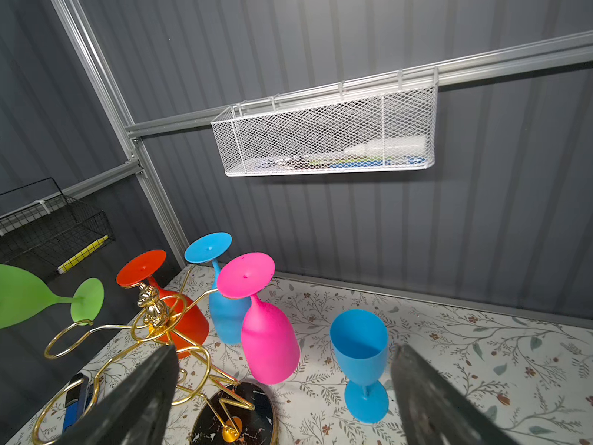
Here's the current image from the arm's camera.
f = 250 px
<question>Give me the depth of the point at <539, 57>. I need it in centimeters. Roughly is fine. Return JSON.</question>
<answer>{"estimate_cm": 35}</answer>
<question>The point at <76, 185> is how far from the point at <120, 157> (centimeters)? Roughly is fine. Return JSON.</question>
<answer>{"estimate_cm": 15}</answer>
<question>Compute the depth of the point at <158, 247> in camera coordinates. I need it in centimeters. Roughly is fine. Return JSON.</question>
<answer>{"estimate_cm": 88}</answer>
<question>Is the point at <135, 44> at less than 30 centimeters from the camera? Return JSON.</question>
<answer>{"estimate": false}</answer>
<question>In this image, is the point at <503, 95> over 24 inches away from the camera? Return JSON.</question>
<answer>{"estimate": false}</answer>
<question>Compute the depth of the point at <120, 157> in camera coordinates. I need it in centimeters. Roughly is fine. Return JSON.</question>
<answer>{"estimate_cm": 74}</answer>
